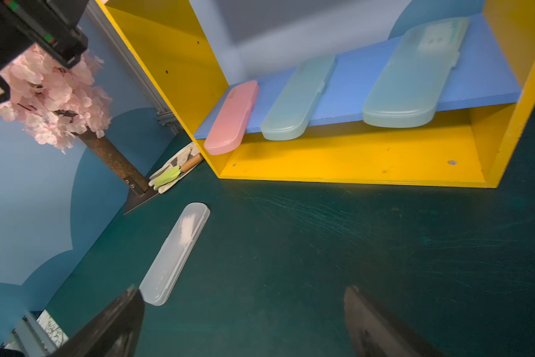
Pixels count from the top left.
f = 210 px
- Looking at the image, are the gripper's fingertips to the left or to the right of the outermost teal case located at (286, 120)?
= left
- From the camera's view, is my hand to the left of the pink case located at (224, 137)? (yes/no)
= no
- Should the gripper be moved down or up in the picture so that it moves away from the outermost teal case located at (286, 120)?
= down
